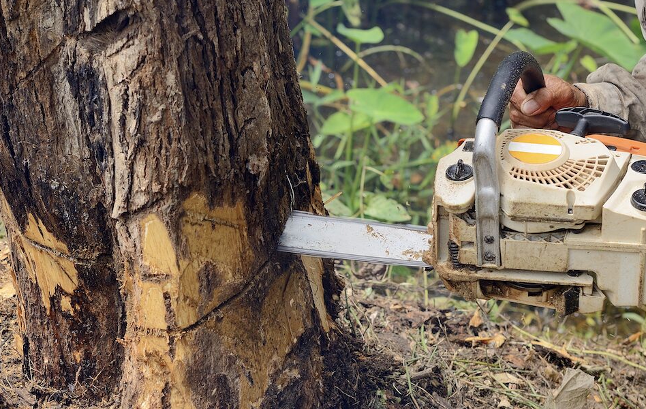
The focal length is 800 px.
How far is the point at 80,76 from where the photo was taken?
1.56 m

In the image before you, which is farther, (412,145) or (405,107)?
(412,145)

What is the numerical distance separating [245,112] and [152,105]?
7.5 inches

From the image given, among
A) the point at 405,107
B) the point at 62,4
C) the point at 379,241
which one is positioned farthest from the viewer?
the point at 405,107

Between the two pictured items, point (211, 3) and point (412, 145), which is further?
point (412, 145)

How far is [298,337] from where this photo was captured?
191 centimetres

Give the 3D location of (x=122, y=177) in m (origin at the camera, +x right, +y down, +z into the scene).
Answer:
(-0.39, -0.05, 1.60)

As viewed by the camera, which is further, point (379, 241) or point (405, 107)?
point (405, 107)

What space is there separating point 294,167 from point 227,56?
1.12 feet

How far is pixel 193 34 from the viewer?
4.99 ft

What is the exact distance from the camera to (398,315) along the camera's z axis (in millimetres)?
2610

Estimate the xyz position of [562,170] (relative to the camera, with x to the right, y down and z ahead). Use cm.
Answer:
(45, -6, 150)

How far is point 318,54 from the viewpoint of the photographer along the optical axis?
4.40 m

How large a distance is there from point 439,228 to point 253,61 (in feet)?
1.64

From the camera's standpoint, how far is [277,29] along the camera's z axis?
5.58ft

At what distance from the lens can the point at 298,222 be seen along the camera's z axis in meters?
1.82

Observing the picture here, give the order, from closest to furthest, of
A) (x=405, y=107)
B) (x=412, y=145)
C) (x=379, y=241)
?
(x=379, y=241) < (x=405, y=107) < (x=412, y=145)

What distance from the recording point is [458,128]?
416cm

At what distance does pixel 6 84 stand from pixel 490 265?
3.31 feet

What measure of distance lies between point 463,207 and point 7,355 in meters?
1.31

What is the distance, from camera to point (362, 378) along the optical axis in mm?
2106

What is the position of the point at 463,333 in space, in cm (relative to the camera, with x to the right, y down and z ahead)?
(46, 42, 260)

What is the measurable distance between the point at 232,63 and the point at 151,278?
466mm
